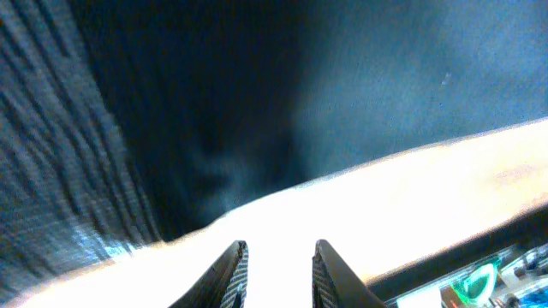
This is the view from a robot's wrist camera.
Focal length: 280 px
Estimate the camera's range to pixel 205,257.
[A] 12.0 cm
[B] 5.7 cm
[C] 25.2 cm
[A] 12.0 cm
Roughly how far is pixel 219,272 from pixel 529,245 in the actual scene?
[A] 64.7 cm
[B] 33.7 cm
[B] 33.7 cm
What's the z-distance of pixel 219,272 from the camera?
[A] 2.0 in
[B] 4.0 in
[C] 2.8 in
[C] 2.8 in
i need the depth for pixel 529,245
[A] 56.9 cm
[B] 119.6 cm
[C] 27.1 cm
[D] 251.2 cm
[C] 27.1 cm
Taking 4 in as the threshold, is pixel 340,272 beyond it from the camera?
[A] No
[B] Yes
[A] No
